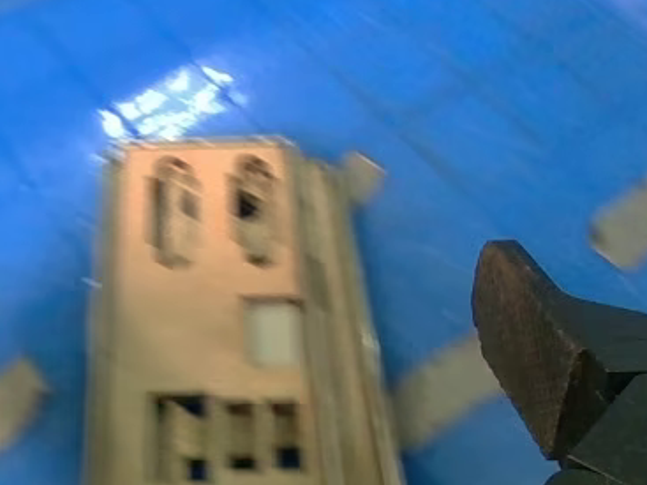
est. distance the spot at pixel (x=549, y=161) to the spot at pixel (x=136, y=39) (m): 0.133
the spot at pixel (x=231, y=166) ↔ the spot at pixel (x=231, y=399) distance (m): 0.064
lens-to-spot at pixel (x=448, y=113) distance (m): 0.247
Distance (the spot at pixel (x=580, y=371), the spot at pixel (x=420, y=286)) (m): 0.078
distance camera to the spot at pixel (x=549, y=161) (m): 0.242
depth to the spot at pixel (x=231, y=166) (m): 0.200
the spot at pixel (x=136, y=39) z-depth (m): 0.244
